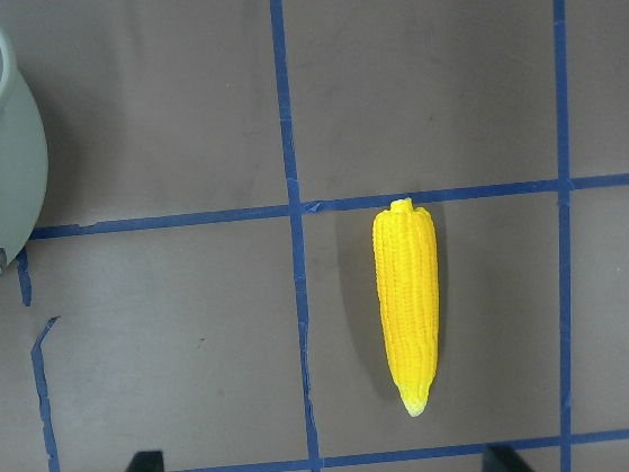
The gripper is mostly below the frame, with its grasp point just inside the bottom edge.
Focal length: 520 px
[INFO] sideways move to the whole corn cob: right 88 mm
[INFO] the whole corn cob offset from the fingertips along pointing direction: 268 mm
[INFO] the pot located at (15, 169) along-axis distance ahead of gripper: 218 mm
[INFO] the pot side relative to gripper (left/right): left
